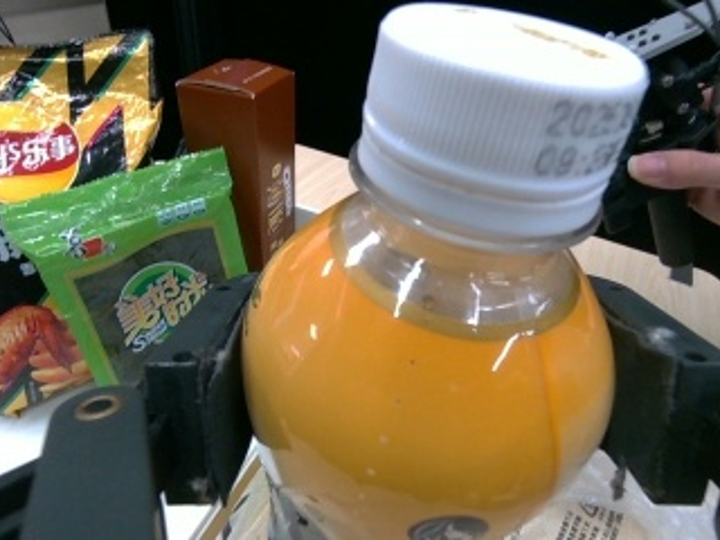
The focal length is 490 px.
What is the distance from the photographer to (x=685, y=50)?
0.27 meters

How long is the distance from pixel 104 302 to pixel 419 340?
0.843 ft

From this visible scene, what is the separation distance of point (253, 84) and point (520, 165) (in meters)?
0.26

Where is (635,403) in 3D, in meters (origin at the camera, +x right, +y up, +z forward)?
(0.045, -0.022, 0.077)

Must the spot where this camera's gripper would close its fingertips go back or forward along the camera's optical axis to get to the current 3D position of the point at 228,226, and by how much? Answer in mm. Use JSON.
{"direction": "forward", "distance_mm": 188}

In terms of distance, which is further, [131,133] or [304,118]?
[304,118]

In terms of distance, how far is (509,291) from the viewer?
6.4 cm

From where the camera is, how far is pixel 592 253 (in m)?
0.51

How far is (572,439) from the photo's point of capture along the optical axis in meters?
0.07

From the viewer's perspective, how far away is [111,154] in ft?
0.93

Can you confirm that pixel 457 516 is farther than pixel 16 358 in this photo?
No

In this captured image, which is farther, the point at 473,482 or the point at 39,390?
the point at 39,390

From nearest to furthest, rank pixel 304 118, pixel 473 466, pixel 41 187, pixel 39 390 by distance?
pixel 473 466 < pixel 41 187 < pixel 39 390 < pixel 304 118

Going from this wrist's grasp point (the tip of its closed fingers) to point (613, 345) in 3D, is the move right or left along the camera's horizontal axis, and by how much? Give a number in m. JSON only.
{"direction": "right", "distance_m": 0.030}

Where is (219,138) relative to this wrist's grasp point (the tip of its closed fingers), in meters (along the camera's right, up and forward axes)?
(-0.096, 0.086, 0.178)

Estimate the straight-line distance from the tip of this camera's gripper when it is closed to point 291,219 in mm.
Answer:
262

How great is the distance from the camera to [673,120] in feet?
0.92

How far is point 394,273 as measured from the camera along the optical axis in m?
0.07

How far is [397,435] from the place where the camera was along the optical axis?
6.3 centimetres

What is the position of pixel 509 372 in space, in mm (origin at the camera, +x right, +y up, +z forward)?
(20, -13, 64)

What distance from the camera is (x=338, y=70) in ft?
3.80

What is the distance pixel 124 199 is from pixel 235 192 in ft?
0.21

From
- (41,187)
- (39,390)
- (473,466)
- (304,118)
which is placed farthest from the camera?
(304,118)

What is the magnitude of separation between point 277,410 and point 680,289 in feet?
1.72

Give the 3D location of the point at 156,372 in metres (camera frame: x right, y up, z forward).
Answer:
(-0.028, -0.014, 0.068)

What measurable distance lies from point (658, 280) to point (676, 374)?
488 millimetres

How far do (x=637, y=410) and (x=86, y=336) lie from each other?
276 mm
